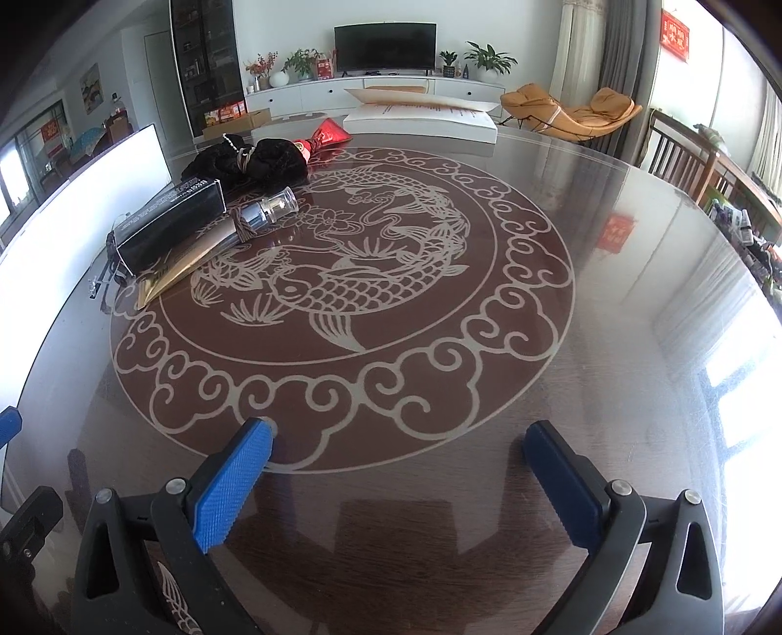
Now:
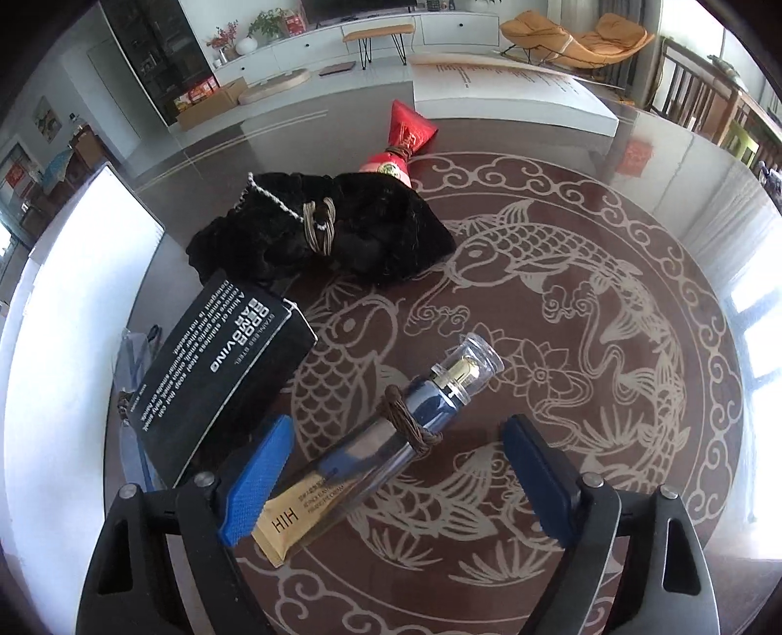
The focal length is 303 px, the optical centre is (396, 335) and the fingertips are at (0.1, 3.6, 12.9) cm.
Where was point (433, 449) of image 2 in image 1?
[252, 246]
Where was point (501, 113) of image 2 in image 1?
[403, 129]
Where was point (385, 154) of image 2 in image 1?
[300, 140]
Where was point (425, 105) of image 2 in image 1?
[350, 123]
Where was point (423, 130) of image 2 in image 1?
[338, 135]
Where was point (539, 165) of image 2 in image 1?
[403, 151]
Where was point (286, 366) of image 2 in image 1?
[203, 215]
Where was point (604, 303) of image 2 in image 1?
[399, 199]
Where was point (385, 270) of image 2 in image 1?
[267, 177]
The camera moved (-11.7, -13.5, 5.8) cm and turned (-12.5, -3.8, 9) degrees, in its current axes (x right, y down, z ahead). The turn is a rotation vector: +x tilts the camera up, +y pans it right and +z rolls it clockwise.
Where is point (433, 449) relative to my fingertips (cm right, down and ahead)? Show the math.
Match in image 1: (252, 246)
Lens distortion: large, but it has little effect on this depth
With the camera's turn undone = (252, 246) rotated by (12.5, 3.8, -9) degrees = (247, 197)
Disparity in y = 197 - 449 = -252 px
Pixels from centre = 197 - 335 = -138 px
Depth = (focal length * move down - pixels from centre * move ahead) / disparity = (303 * (-13.5) - (-138) * 5.8) / (-252) = (-4090.5 - (-800.4)) / (-252) = -3290.1 / (-252) = 13.1 cm
Right of the camera: about 1.7 cm
Down from the camera: about 5.2 cm
Offset = (right, down, depth) - fingertips = (1.7, 5.2, 13.1) - (0.1, 3.6, 12.9) = (1.6, 1.6, 0.2) cm
Between the fingers? maybe
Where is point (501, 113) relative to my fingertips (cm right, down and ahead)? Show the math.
Match in image 1: (403, 129)
Lens distortion: too large to triangulate
Estimated depth: about 20.8 cm
Right of the camera: about 9.6 cm
Down from the camera: about -20.4 cm
Offset = (right, down, depth) - fingertips = (9.6, -20.4, 20.8) - (0.1, 3.6, 12.9) = (9.5, -24.0, 7.9) cm
Between the fingers? no
